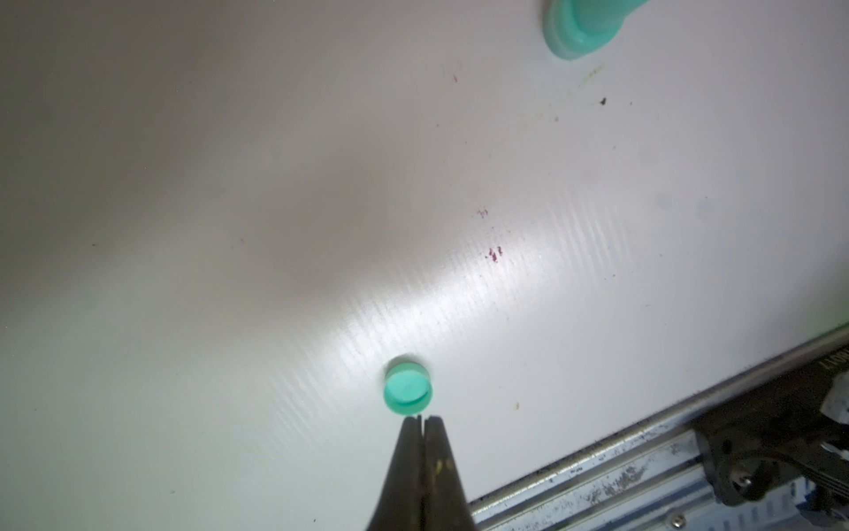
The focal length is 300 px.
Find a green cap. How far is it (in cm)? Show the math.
Pixel: (408, 391)
Edges: (384, 388), (431, 388)
Size in pixels = 431 - 384 = 47 px
Physical size ≈ 2.5 cm
Depth = focal length · physical size / size in pixels = 300 · 2.5 / 47 = 16.0 cm
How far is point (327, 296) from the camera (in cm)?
14.5
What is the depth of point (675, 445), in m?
0.19
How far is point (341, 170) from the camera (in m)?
0.13
